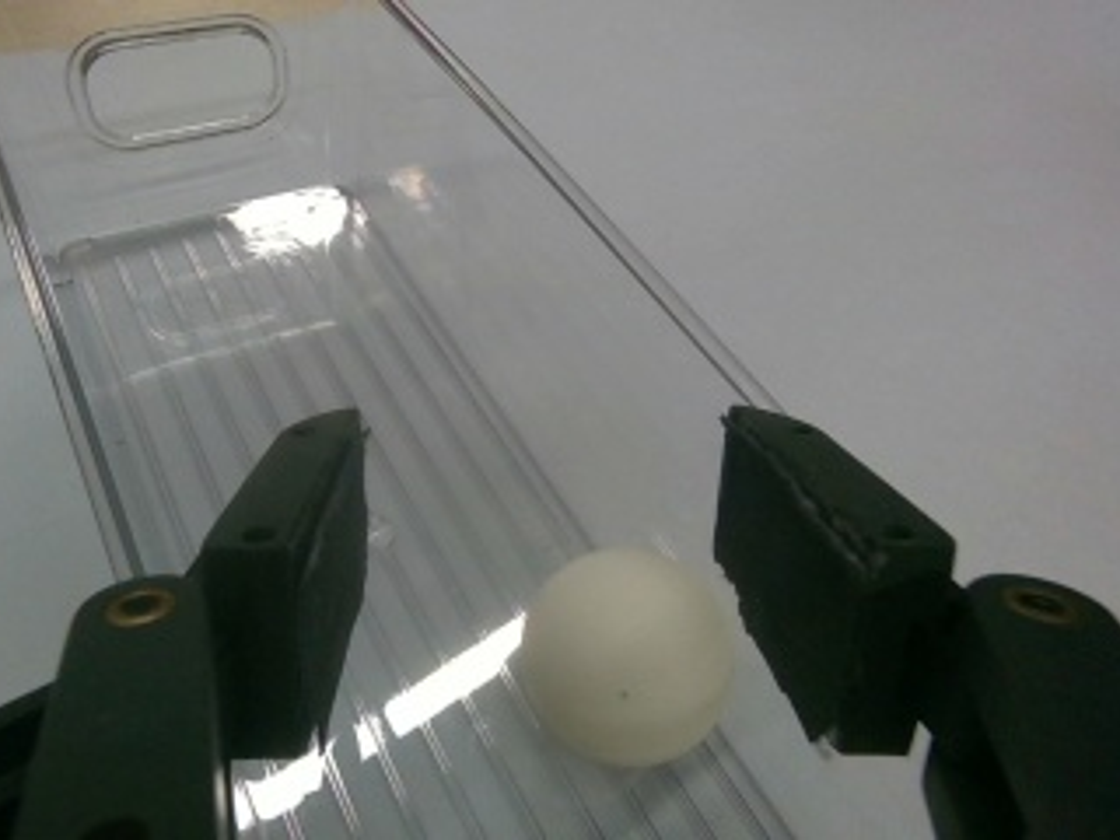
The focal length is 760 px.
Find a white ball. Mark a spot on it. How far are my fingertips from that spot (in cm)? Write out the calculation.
Where the fingertips would meet: pixel (534, 471), depth: about 11.4 cm
White ball: pixel (624, 642), depth: about 13.4 cm
Forward = object depth - fingertip depth = 13.4 - 11.4 = 2.0 cm
Right of the fingertips: about 1.8 cm
Down from the fingertips: about 3.2 cm
Total distance = sqrt(forward^2 + right^2 + down^2) = sqrt(2.0^2 + 1.8^2 + 3.2^2) = 4.2 cm
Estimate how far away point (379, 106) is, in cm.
28.2
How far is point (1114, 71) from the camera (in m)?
0.387
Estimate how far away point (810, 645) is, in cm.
8.0
